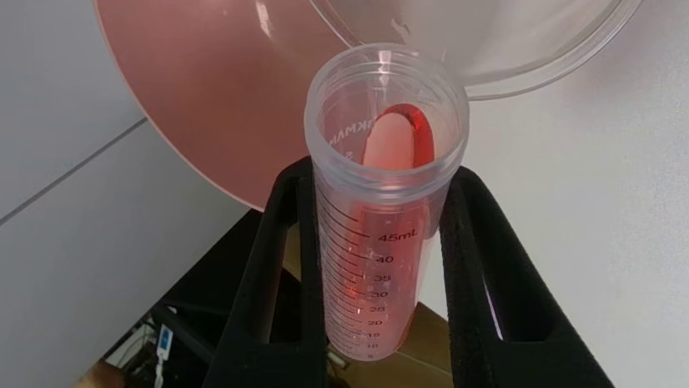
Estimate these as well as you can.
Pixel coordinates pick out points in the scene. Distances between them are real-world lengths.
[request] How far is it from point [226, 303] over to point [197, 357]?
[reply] Best guess: 15.6 cm.
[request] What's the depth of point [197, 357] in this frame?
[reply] 107.9 cm.
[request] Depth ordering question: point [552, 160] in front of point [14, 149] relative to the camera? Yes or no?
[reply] Yes
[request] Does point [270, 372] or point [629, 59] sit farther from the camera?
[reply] Point [629, 59] is more distant.
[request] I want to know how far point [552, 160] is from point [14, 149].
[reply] About 31.7 cm.
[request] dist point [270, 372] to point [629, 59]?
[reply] 19.0 cm
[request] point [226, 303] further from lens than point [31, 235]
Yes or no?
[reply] Yes
